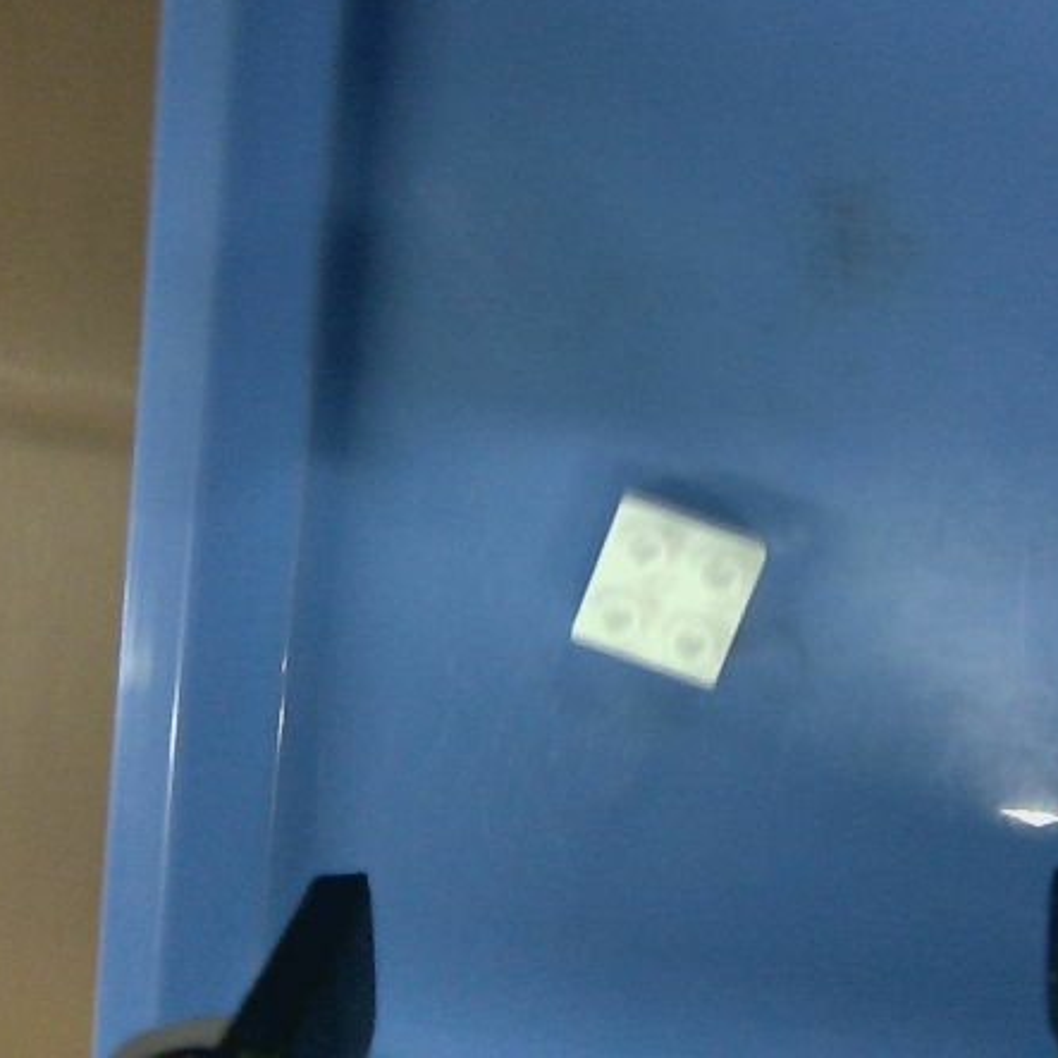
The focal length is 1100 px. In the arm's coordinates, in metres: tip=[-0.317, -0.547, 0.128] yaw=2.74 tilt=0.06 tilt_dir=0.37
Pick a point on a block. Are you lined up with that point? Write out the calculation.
Block: pixel (672, 588)
Going straight down, the gripper lands at: (700, 658)
Error right in the picture ≈ -0.007 m
Error up in the picture ≈ 0.018 m
Picture right, in the arm's axes = (cos(yaw), sin(yaw)) = (cos(2.74), sin(2.74)) = (-0.920, 0.391)
Picture up, in the arm's axes = (-sin(yaw), cos(yaw)) = (-0.391, -0.920)
Move = error right × picture right + error up × picture up = -0.007 × (-0.920, 0.391) + 0.018 × (-0.391, -0.920) = (-0.001, -0.019) m
Target = tip + move = (-0.317, -0.547) + (-0.001, -0.019) = (-0.318, -0.566) m
Length of the move = √((-0.001)² + (-0.019)²) = 0.019 m
Lined up (within 0.02 m)? 0.019 < 0.02, so yes
